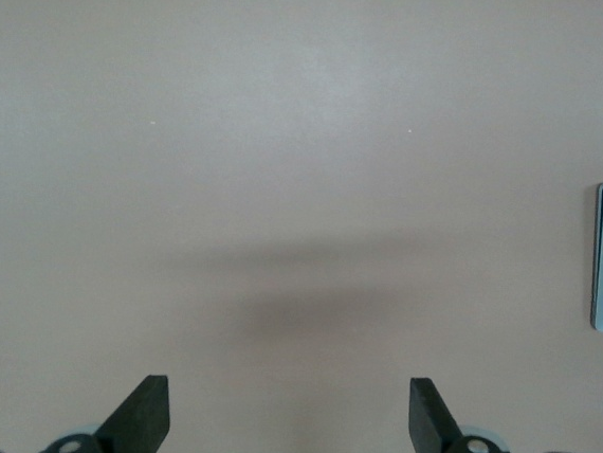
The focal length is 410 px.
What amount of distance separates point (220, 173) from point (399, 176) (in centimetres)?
23.5

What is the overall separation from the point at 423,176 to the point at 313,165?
146mm

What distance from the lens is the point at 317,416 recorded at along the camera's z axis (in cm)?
59.6

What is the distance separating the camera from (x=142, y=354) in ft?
1.926

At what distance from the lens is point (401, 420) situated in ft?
1.947

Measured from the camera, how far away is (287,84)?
52.2 cm

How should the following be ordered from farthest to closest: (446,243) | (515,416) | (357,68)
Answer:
1. (515,416)
2. (446,243)
3. (357,68)

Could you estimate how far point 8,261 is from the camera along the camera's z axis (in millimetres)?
570

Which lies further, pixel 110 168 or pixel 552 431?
pixel 552 431

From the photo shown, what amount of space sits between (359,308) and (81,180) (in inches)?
16.12

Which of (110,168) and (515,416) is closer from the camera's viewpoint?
(110,168)

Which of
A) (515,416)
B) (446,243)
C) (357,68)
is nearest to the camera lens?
(357,68)

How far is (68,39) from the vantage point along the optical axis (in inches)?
20.45

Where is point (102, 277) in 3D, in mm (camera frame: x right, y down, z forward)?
(-274, 71, 570)

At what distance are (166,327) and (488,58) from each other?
0.559 metres

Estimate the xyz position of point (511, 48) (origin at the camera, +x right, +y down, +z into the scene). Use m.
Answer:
(0.266, -0.226, 0.508)

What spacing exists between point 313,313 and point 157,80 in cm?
36.8

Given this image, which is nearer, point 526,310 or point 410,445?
point 526,310

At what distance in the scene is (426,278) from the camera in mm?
559

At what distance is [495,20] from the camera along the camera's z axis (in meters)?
0.504

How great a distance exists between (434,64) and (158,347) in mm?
535

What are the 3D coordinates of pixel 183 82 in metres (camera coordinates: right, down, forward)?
(-0.149, -0.183, 0.525)

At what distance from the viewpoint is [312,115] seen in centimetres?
52.8
